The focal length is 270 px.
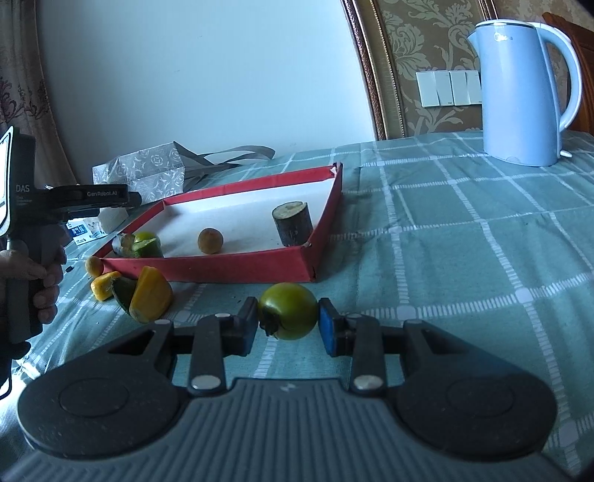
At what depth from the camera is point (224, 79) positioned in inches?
27.64

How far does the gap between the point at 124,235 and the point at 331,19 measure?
0.700m

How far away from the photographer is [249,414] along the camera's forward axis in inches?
1.85

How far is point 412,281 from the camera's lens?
18.6 centimetres

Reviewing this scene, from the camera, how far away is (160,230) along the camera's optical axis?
418mm

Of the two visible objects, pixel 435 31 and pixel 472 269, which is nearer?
pixel 472 269

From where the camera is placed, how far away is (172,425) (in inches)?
1.61

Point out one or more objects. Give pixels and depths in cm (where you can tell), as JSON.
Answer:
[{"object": "small round brown fruit", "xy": [211, 240], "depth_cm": 28.7}, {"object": "dark cut stalk stub", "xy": [292, 223], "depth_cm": 25.3}, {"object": "shallow red cardboard tray", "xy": [238, 265], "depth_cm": 22.3}, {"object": "pale blue electric kettle", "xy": [524, 93]}, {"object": "teal checked tablecloth", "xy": [464, 237], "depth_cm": 20.8}]

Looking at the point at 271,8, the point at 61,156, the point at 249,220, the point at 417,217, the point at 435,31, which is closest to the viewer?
the point at 417,217

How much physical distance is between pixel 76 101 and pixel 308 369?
1.281m

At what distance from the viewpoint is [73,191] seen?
0.644 ft

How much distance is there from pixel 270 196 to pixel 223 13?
0.640 meters

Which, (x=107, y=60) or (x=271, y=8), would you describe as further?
(x=107, y=60)

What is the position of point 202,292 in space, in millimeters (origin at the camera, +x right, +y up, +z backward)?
(-77, -52, -244)

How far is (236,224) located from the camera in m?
0.348

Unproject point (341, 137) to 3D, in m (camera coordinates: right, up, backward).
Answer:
(0.152, 0.274, -0.724)

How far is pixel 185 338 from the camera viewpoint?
0.084 m

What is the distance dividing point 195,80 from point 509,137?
811 mm
